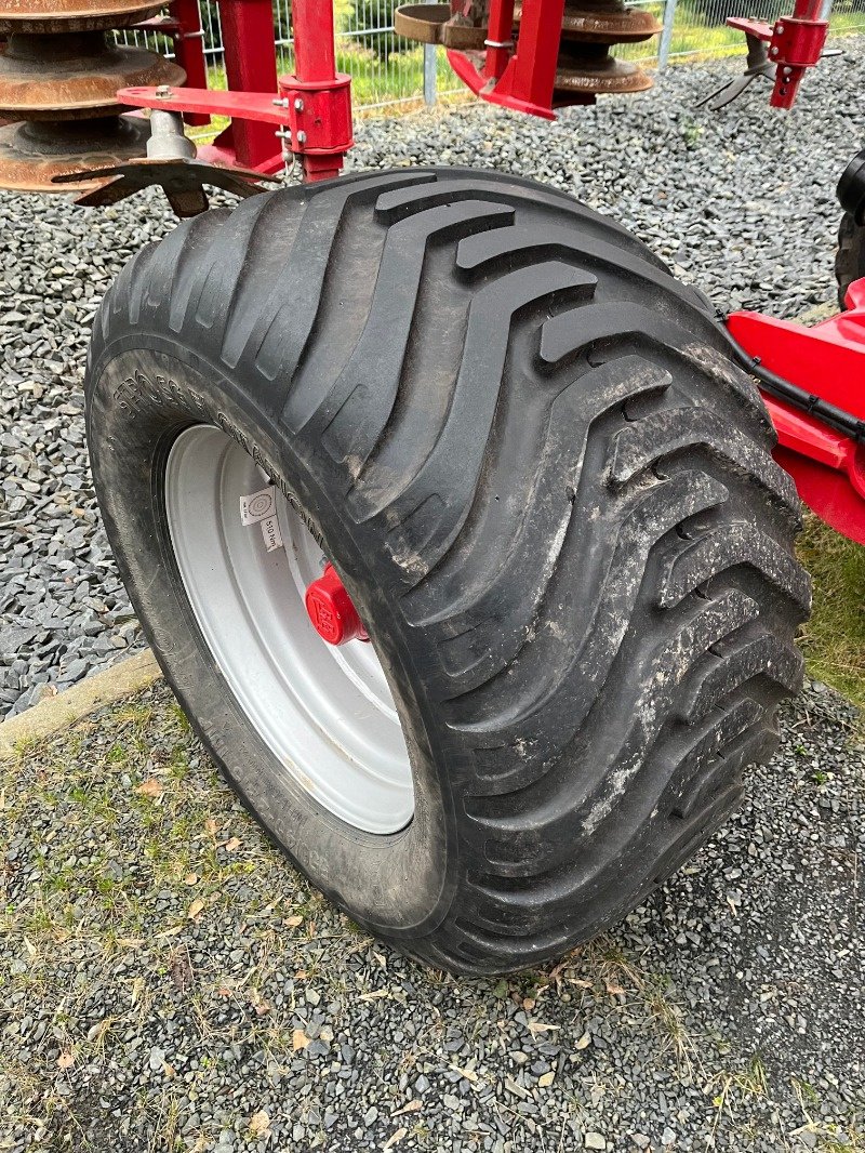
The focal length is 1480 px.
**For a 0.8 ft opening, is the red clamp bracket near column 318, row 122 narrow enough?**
yes

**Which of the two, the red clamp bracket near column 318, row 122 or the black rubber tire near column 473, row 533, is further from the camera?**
It would be the red clamp bracket.

